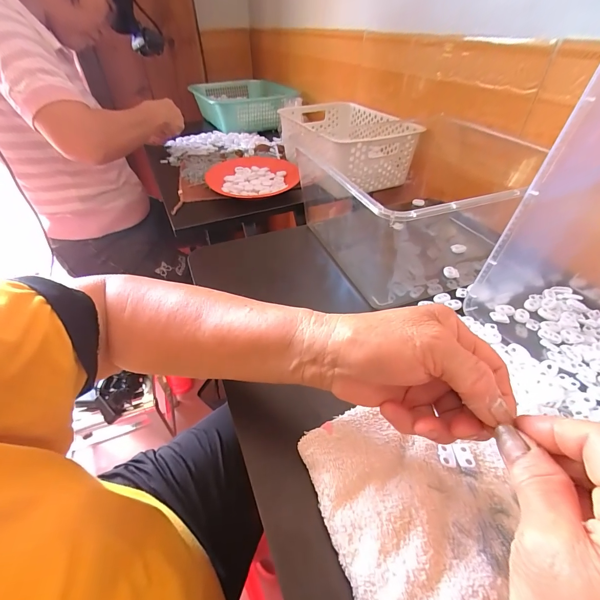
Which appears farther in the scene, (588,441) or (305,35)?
(305,35)

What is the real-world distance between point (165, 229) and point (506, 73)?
753 mm

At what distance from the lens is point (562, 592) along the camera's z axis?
11.2 cm

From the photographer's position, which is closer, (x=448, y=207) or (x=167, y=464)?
(x=448, y=207)

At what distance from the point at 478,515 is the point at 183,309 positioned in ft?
0.86

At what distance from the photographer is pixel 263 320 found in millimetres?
230

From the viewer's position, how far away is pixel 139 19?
2.194ft

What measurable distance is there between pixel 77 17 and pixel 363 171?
61.7cm

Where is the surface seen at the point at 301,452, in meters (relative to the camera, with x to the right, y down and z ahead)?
(0.001, 0.123, 0.257)

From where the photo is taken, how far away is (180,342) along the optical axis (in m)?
0.26

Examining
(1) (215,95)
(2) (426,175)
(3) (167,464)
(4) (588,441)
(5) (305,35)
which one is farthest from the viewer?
(1) (215,95)

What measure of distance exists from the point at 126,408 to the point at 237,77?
1256 mm

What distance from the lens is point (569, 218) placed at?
35.1cm

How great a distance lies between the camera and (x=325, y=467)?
240 millimetres

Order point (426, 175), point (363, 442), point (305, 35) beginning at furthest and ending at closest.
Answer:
point (305, 35), point (426, 175), point (363, 442)

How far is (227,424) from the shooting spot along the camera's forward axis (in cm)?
44.8

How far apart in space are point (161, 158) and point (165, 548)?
803mm

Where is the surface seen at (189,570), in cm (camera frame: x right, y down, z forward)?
(-9.1, 22.3, 26.2)

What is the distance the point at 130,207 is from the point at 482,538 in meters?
0.90

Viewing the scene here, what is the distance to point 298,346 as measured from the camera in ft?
0.71

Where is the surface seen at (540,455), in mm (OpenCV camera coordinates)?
(121, 78, 159)

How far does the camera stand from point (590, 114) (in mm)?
268

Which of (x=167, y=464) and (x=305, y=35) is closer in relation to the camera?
(x=167, y=464)
